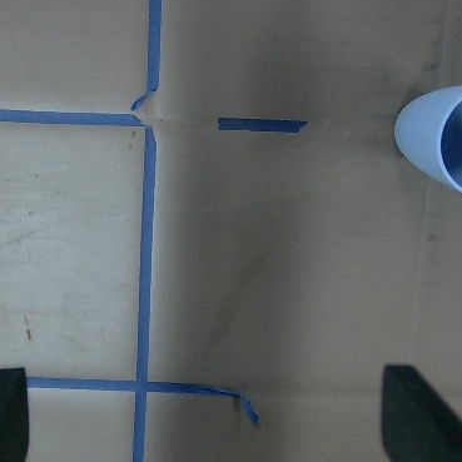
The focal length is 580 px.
[request] If the gripper moves 0.23 m in the direction it points, is it still short of the cup at pixel <458, 133>, or not? Write 1 for yes and 0 for no.
[reply] 1
[request] distance left right from fingers to the cup at pixel <458, 133>?
[reply] Right by 0.231 m.
